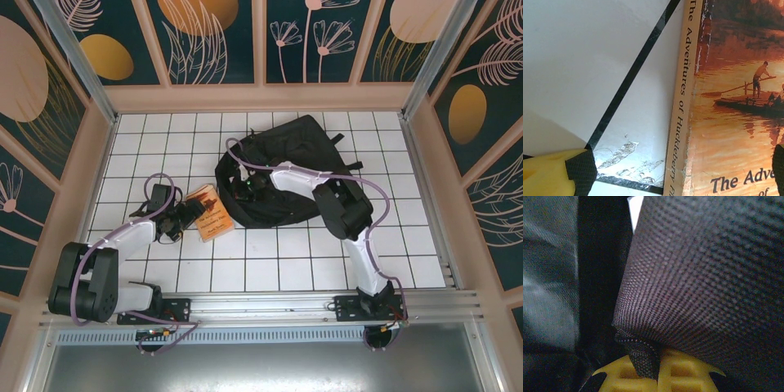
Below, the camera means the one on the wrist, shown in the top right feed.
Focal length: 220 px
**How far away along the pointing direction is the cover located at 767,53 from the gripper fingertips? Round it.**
Counting only the direction the gripper points, the cover located at 767,53 is ahead of the jaw tips by 0.02 metres.

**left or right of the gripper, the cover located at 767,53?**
With respect to the fingers, the cover located at 767,53 is located on the right.

